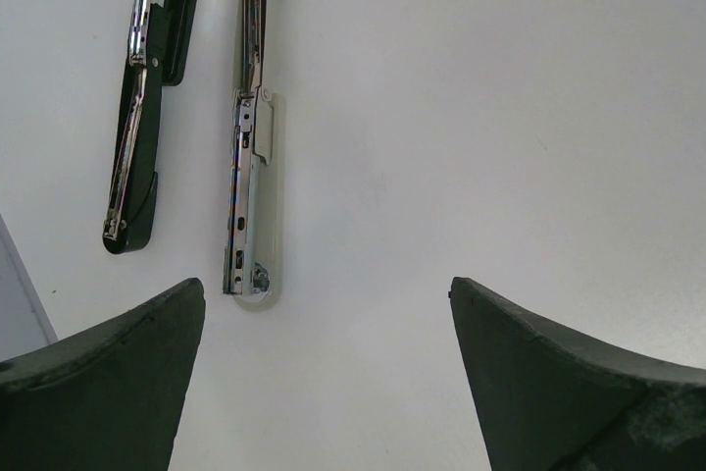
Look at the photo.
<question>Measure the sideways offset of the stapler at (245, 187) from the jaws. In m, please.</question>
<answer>0.055 meters left.</answer>
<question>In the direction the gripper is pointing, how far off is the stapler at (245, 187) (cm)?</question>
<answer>12.1 centimeters.</answer>
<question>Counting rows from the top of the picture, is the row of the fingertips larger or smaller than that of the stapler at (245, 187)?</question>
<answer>Larger.</answer>
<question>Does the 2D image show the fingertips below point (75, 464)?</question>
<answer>No.</answer>
